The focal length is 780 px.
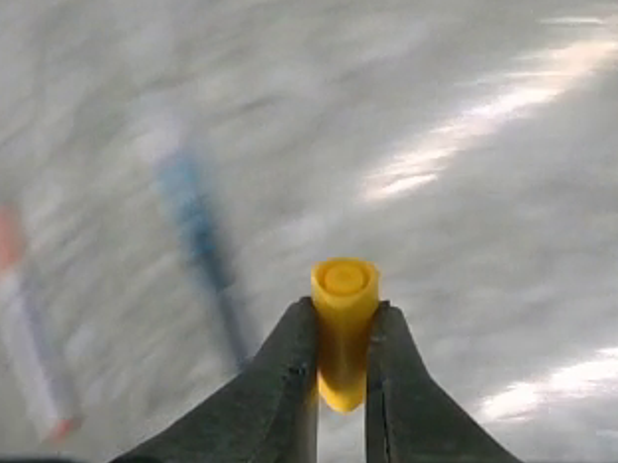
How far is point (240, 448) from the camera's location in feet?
0.267

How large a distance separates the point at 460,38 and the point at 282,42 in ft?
0.216

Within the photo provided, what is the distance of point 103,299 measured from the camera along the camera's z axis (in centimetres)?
36.6

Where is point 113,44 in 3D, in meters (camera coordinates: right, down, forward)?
(-0.076, -0.073, 0.310)

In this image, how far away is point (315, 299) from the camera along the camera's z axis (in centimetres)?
13.6

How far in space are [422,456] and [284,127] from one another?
200 mm

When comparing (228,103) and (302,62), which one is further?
(228,103)

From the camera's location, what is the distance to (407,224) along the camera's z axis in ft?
0.810

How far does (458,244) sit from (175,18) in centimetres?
13.3

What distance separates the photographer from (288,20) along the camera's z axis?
253mm

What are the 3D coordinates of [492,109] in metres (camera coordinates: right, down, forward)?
(0.052, -0.035, 0.217)

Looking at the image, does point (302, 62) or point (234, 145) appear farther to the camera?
point (234, 145)

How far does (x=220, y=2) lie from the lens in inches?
10.60

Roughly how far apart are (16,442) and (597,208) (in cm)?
38.1

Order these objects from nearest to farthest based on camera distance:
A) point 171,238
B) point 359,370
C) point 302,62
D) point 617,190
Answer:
point 359,370 < point 617,190 < point 302,62 < point 171,238

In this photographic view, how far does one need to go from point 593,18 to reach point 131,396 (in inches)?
10.79

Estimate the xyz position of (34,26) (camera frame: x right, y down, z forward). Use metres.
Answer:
(-0.116, -0.087, 0.339)

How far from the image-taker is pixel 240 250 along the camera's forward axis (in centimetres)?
29.9

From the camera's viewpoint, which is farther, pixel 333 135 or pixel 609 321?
pixel 333 135

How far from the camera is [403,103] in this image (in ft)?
0.771

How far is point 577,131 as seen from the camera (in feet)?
0.667

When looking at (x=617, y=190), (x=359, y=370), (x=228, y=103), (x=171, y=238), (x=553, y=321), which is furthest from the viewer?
(x=171, y=238)

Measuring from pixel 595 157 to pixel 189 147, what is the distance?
156 mm
